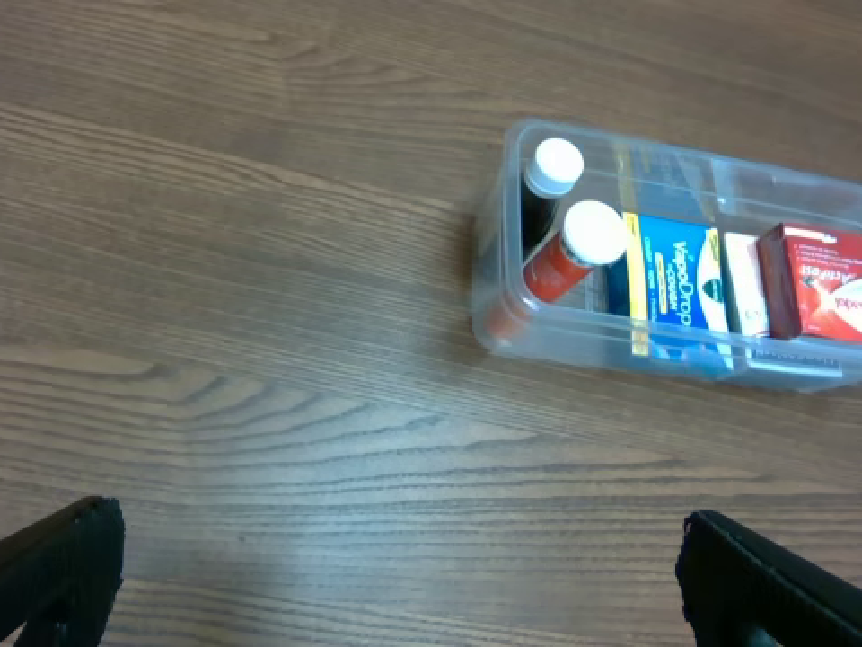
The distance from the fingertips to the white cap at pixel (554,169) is 27.8 cm.
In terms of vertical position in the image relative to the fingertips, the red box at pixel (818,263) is further up.
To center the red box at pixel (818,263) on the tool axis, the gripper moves 29.4 cm right and 6.7 cm down.
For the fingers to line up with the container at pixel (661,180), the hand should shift 18.0 cm right.
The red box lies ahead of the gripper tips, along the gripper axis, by 31.3 cm.
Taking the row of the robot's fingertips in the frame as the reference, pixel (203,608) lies below it.
